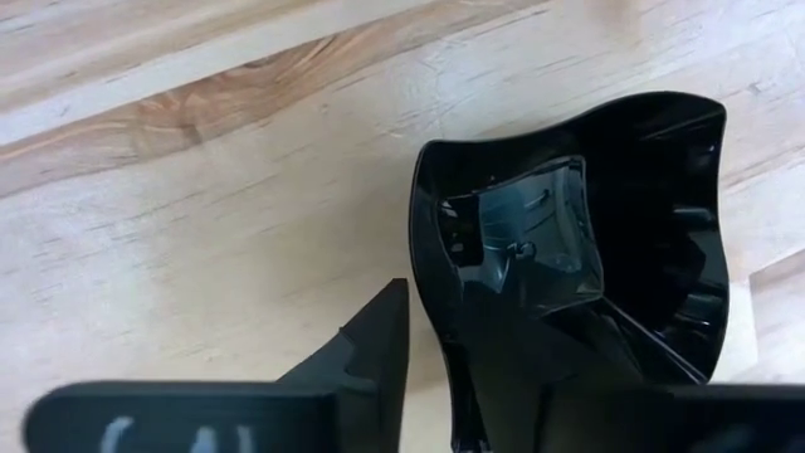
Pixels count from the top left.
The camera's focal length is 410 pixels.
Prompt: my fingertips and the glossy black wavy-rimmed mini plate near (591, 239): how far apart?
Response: ~46 mm

